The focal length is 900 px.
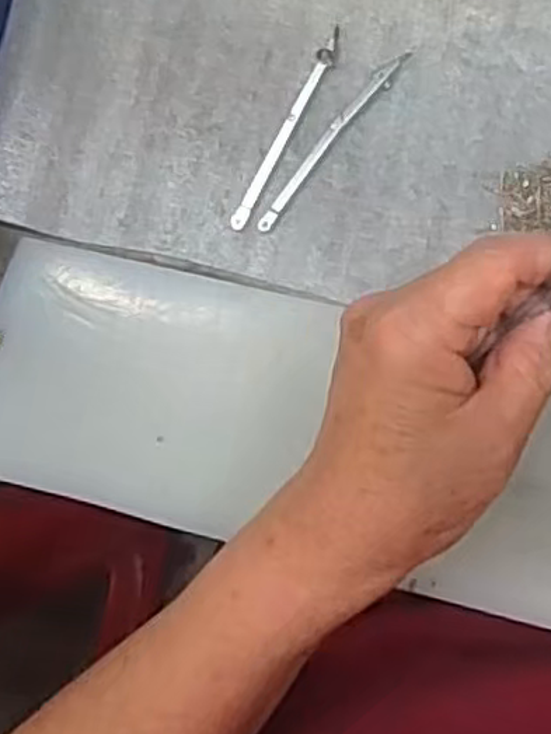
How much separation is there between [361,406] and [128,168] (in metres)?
0.17

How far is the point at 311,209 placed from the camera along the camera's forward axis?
0.36 m

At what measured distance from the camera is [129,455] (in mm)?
361

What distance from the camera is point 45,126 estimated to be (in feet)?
1.21

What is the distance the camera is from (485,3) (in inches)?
13.96

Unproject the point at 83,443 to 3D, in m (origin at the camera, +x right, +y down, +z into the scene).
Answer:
(-0.072, 0.026, 0.363)

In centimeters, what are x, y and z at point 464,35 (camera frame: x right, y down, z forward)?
(8.0, -13.8, 35.6)

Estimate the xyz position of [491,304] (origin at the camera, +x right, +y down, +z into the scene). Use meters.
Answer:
(0.062, -0.018, 0.259)

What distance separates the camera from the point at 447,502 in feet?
0.87

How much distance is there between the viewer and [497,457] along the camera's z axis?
10.47 inches

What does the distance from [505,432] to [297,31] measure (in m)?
0.20

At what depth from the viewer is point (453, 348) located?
0.26m

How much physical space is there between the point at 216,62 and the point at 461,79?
4.13 inches

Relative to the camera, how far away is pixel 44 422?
36.4cm

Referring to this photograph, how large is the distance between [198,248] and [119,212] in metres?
0.04

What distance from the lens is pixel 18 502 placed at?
0.61 metres
